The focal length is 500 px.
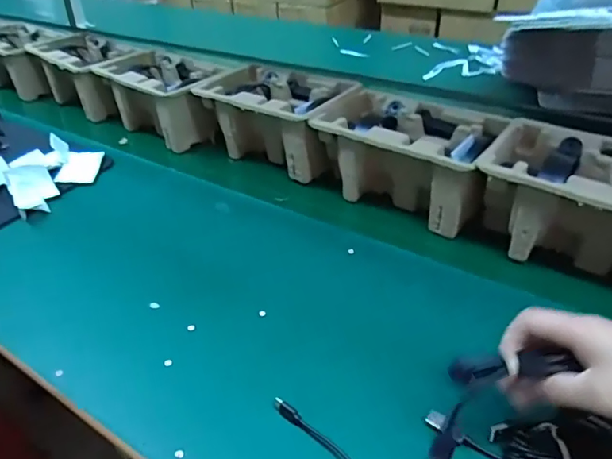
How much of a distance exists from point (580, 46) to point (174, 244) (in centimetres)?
68.9

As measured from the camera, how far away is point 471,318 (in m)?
0.499

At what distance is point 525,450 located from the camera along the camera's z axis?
37.6 cm

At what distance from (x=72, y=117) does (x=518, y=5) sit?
166.6 cm

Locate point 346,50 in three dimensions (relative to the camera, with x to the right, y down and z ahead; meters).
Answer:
(0.097, -0.439, 1.229)

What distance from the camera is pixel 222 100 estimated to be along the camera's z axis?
2.351ft

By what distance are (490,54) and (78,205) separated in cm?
92.3

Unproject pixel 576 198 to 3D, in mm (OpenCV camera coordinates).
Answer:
(256, -30, 493)

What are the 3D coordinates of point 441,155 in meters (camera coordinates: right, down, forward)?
(0.153, -0.084, 0.577)

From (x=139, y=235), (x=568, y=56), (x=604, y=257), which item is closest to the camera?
(x=604, y=257)

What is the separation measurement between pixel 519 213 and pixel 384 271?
154 millimetres

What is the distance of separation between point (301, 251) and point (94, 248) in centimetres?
26.0

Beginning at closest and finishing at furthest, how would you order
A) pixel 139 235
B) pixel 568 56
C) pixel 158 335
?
pixel 158 335, pixel 139 235, pixel 568 56

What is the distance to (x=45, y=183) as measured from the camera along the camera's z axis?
2.244 feet

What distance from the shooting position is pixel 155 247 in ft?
1.986

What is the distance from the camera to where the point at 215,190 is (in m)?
0.704

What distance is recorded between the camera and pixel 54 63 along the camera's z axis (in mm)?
889

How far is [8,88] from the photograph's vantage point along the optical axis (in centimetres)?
105.3

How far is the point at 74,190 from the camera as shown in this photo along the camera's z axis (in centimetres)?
70.5

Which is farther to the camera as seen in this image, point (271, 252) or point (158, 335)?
point (271, 252)

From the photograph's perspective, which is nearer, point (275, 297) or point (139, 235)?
point (275, 297)

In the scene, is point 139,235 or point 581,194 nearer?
point 581,194

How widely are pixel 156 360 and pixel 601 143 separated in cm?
53.2
